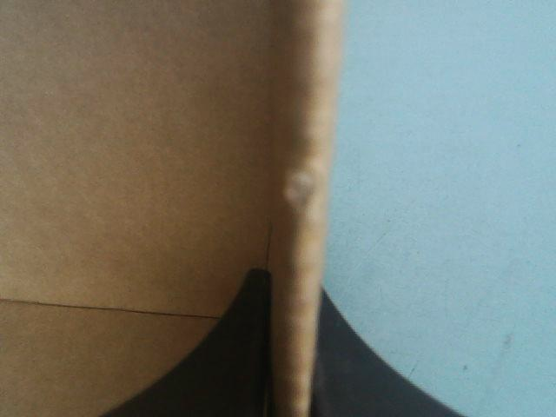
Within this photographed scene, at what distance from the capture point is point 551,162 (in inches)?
13.30

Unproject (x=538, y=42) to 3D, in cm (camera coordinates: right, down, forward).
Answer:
(21.1, -11.8, 35.0)

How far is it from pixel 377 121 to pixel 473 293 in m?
0.148

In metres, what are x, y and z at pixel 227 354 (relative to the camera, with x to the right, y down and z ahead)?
(-0.009, 0.030, 0.078)

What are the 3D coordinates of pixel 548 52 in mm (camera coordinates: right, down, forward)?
(219, -110, 349)

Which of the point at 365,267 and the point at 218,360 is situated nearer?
the point at 218,360

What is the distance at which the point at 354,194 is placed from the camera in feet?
1.080

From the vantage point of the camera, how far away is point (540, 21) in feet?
1.156

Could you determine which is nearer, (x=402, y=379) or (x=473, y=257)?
(x=402, y=379)

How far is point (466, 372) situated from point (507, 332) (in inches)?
1.68

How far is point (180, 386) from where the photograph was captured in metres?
0.067

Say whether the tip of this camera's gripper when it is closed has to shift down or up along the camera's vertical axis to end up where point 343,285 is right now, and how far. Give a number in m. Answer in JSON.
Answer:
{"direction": "down", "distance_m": 0.040}

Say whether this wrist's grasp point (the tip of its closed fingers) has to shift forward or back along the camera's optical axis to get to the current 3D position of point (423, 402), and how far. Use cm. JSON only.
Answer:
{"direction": "back", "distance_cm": 5.9}

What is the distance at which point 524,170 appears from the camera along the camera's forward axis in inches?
13.23

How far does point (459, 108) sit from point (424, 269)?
0.425 feet

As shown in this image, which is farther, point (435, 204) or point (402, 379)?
point (435, 204)

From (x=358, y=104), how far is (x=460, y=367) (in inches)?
8.26

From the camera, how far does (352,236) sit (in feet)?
1.067

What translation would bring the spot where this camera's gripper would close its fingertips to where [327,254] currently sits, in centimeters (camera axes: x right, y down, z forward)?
(3.7, 1.7, 20.0)

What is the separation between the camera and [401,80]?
0.341 meters

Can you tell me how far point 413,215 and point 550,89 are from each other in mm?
153

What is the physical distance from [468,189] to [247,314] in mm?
285

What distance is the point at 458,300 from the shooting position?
0.322 meters

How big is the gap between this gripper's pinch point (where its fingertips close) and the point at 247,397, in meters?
0.058

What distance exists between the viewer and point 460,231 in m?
0.328
